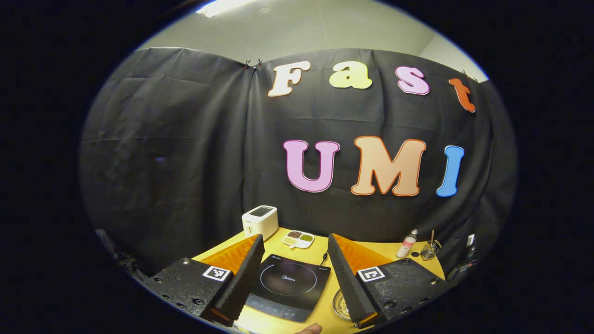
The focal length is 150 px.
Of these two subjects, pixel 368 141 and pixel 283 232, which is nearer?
pixel 368 141

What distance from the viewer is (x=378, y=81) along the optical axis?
564 millimetres

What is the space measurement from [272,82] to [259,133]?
0.44 m

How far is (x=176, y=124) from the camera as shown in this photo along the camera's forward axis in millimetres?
579

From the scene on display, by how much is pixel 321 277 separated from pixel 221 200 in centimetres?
73.3

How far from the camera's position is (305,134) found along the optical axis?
2.449 feet

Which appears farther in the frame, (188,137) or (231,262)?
(188,137)

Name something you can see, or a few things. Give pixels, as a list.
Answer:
- induction cooktop (288,285)

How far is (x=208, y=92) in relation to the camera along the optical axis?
709 mm

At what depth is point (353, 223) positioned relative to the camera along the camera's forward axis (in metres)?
0.69

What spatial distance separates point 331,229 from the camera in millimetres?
748

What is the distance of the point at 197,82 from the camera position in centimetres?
63.0

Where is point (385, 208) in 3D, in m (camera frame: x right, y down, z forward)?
(0.438, 0.216, 0.615)

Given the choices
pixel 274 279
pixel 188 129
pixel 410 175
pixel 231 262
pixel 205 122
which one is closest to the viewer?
pixel 231 262

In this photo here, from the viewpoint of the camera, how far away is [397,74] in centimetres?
50.3

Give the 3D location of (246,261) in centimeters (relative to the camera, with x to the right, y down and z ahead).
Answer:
(-3.9, 8.1, 9.0)

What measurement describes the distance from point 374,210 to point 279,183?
0.54 m

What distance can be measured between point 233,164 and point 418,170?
104.0cm
